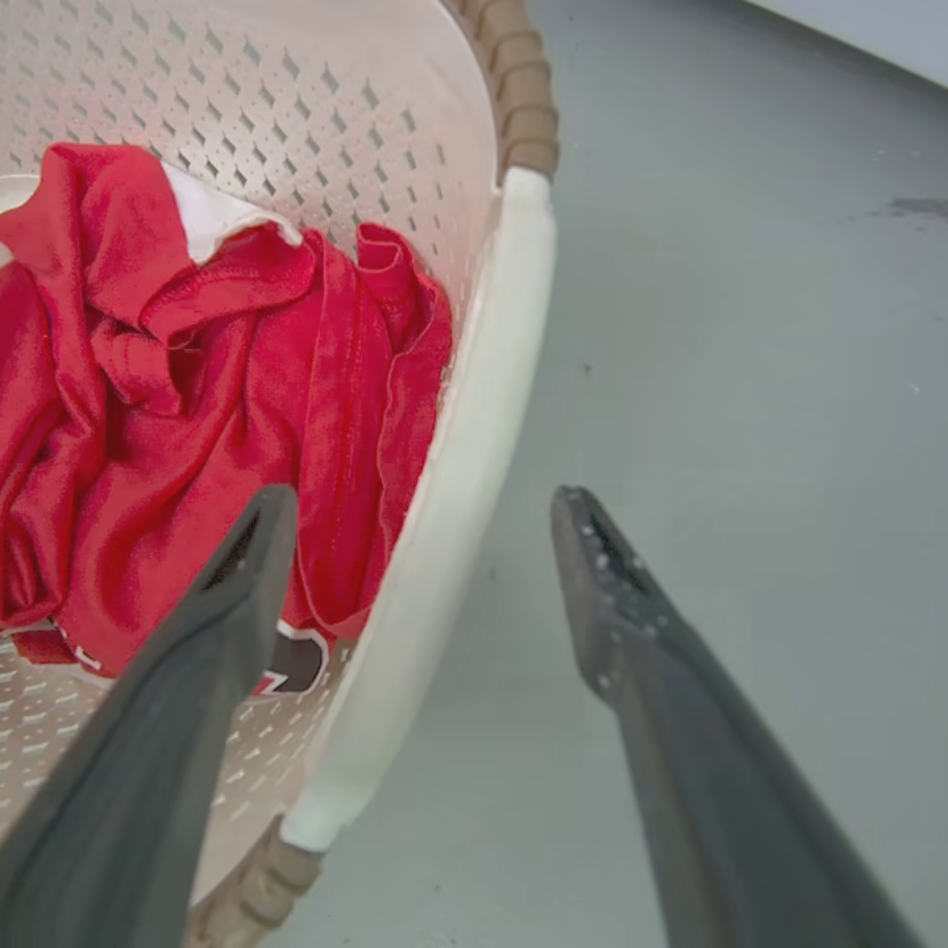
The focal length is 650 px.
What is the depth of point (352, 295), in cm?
23.4
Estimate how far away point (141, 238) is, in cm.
23.5
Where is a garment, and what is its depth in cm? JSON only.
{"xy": [13, 429], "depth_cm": 20.9}
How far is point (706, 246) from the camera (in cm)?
28.9
